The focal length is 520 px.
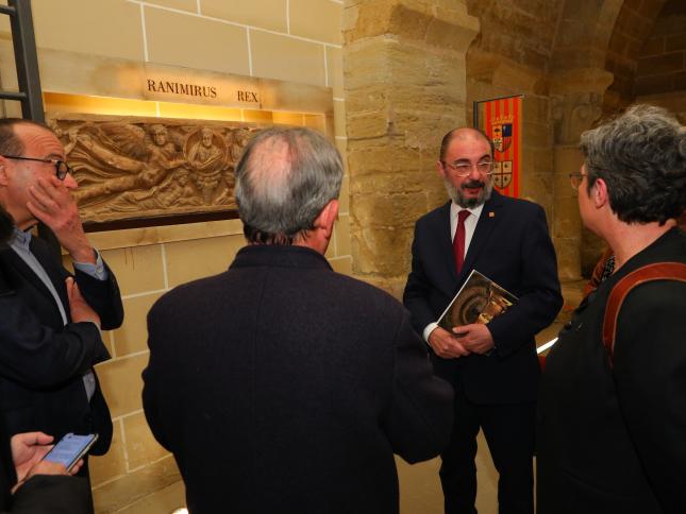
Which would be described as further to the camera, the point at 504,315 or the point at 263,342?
the point at 504,315

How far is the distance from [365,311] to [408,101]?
9.65 feet

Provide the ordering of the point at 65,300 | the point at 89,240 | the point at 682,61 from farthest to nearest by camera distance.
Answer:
1. the point at 682,61
2. the point at 89,240
3. the point at 65,300

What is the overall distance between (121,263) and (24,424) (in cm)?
117

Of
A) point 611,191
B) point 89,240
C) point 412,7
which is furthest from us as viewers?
point 412,7

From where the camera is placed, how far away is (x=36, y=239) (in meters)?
1.92

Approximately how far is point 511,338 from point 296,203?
1305 mm

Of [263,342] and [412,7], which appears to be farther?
[412,7]

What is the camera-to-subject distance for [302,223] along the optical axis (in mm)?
1108

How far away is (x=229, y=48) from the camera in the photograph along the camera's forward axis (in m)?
3.06

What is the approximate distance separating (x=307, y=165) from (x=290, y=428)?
1.78 ft

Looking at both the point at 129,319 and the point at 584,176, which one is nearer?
the point at 584,176

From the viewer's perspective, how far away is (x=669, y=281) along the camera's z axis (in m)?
1.13

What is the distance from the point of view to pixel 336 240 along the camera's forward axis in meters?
3.84

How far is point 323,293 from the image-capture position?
106 centimetres

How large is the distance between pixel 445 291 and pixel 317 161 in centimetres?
127

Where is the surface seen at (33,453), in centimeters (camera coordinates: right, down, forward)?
(-78, 50, 133)

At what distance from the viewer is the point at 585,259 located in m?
7.64

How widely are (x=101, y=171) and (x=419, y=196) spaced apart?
215cm

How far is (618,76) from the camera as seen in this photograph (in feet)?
24.3

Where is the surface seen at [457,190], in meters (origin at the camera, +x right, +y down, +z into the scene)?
(0.51, -0.29, 2.28)

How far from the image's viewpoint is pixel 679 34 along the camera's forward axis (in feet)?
24.6

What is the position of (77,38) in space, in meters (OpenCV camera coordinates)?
(-1.25, -1.03, 2.48)
